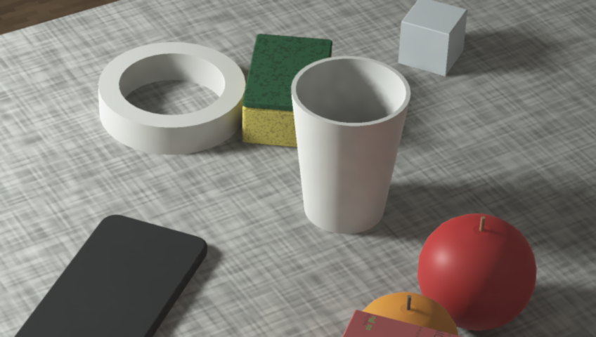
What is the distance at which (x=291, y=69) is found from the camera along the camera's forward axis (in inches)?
51.33

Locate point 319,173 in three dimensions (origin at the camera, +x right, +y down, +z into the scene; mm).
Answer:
(14, 3, 1190)

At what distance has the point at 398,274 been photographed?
1192mm

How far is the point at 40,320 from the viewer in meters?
1.135

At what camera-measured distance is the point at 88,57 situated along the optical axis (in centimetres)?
137.5

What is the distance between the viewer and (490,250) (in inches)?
43.76

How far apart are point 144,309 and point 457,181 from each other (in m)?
0.254

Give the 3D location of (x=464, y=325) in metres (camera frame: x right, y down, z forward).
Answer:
(0.102, 0.097, 1.128)

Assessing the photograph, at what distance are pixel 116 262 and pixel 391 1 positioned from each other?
0.381 m

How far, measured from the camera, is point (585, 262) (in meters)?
1.206

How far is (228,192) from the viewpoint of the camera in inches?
49.32

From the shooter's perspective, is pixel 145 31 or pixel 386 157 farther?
pixel 145 31

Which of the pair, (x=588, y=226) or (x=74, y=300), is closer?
(x=74, y=300)

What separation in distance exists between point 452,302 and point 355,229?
0.413 feet

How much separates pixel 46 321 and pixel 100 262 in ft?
0.208

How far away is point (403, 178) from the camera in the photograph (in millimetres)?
1270

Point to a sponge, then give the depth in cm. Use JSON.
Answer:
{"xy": [275, 85], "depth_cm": 128.8}

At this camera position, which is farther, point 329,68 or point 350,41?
point 350,41
